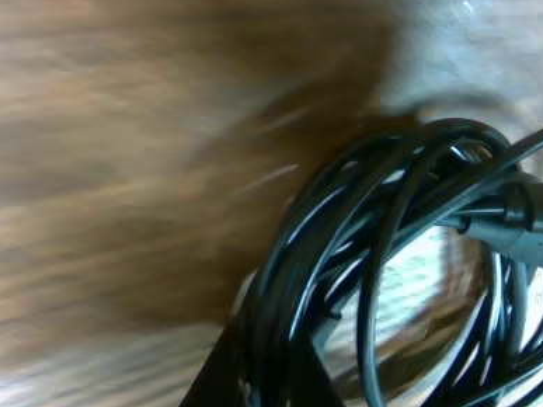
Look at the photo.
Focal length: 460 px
What's the camera depth reading for the surface at (357, 194)? Use meters. Tell me briefly. Roughly 0.090 m.
Tell me the distance from the viewpoint to the surface at (251, 294). Use meters. Tell me briefly. The surface at (251, 294) sits about 0.095 m away.
Let me know the depth of the surface at (150, 56). Use meters. Tell me briefly. I'd say 0.075 m.
For this image, is the surface at (507, 242) less than 0.058 m away from the camera? no
Estimate the distance from the camera to the surface at (272, 162). Use meters. Tell me briefly. Close to 0.093 m.
I'm wondering how far the surface at (272, 162) is from the surface at (150, 56). Use meters. Tell me briefly. Somewhere around 0.032 m.
I'd like the distance from the camera to the surface at (136, 237). Use meters. Tell me briefly. 0.087 m from the camera.
